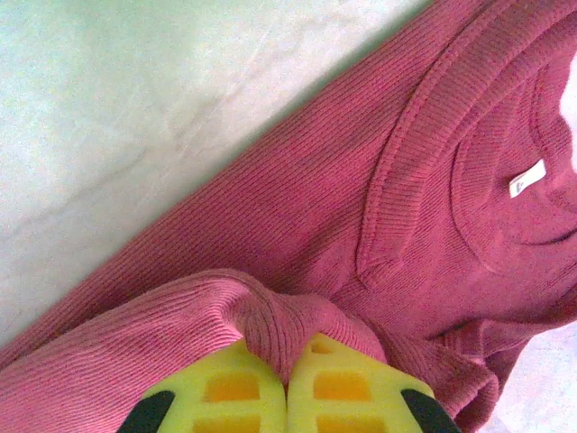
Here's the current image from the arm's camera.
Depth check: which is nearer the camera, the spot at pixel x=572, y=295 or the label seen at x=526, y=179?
the label seen at x=526, y=179

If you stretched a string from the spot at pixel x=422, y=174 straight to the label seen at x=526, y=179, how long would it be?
75 millimeters

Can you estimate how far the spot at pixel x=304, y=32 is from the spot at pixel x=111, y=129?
67 millimeters

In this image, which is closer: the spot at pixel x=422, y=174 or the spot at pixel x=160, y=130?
the spot at pixel x=160, y=130

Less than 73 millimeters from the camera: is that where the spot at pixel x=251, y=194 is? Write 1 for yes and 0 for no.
0

